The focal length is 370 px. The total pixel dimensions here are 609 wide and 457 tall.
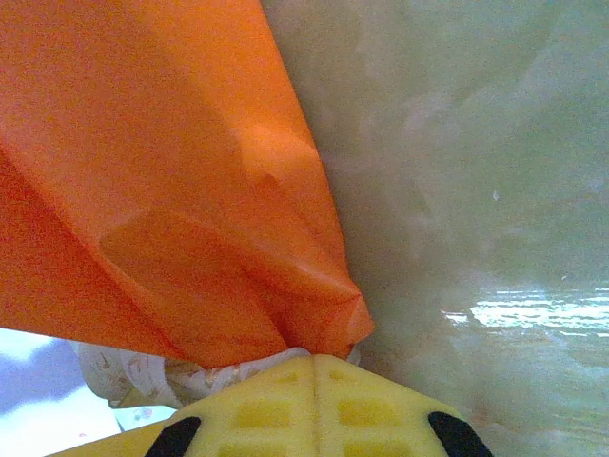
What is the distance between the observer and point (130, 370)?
0.348 feet

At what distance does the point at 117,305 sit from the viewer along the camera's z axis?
81 millimetres

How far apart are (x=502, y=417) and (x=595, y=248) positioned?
6.2 cm

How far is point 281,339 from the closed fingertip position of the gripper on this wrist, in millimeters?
12

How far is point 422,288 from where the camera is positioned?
109 mm

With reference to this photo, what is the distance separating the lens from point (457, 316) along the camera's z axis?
10.5cm

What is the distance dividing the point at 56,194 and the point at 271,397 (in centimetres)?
5.5

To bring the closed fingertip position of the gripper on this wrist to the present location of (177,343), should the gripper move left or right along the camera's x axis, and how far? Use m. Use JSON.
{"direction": "left", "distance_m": 0.033}

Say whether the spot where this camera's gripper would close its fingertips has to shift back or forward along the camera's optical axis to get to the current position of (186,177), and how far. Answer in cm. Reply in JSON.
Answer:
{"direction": "back", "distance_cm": 1.9}

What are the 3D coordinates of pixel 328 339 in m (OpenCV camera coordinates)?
(0.006, 0.029, 0.098)

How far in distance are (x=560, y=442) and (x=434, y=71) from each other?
10.5cm

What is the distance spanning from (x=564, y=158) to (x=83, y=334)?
105 millimetres

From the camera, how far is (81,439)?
26.45 inches

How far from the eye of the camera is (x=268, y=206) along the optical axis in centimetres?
8.7

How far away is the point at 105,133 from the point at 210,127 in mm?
20

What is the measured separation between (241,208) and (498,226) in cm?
6.0

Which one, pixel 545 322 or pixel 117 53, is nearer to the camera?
pixel 117 53

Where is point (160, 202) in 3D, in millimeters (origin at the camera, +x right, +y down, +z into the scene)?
(-28, -5, 70)

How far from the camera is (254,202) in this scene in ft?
0.277

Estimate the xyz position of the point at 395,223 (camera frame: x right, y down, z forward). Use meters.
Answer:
(0.025, -0.002, 0.105)

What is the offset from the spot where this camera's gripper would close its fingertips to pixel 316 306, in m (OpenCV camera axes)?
(0.001, -0.016, 0.004)

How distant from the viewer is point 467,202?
8.9cm

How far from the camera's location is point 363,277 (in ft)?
0.400

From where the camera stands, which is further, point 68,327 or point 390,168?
point 390,168

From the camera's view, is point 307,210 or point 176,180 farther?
point 307,210
